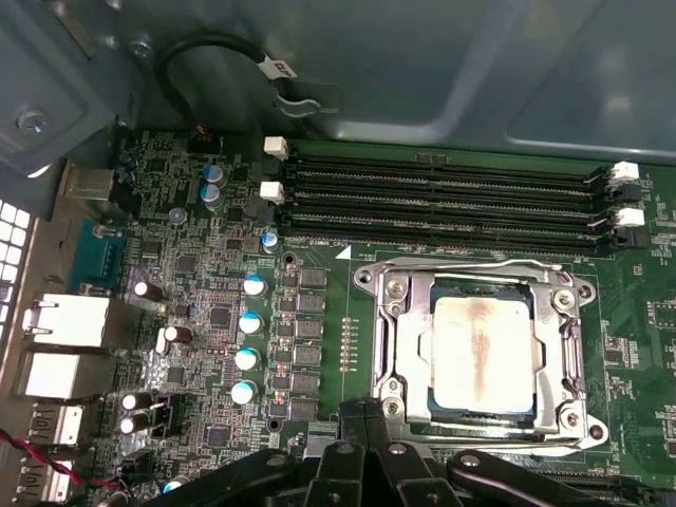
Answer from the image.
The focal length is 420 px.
From where the picture was taken, the green motherboard near (x=316, y=316) is about 17.0 cm away.
Looking at point (x=401, y=35) and the cpu cover near (x=566, y=363), the one further back is the cpu cover near (x=566, y=363).
The real-world distance between the green motherboard near (x=316, y=316) and the cpu cover near (x=566, y=363) is approximately 10.2 cm.
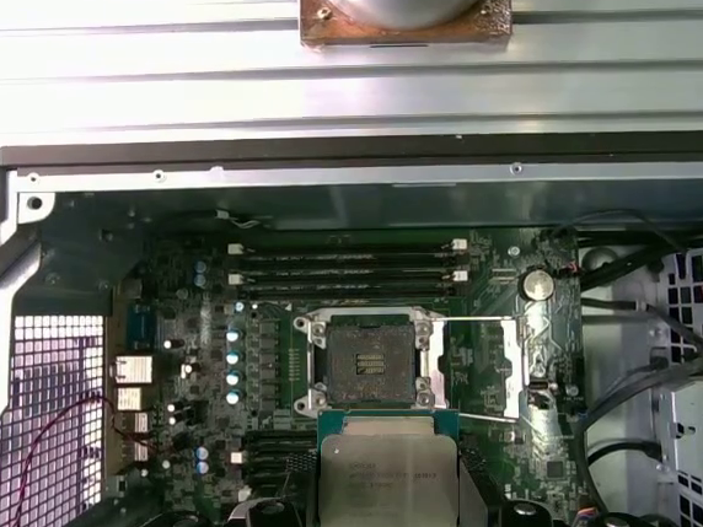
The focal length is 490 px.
From where the picture was taken, the cpu near (x=382, y=487) is about 14.7 cm away.
The real-world distance between point (x=161, y=288) and the cpu near (x=382, y=487) is approximately 24.2 cm.
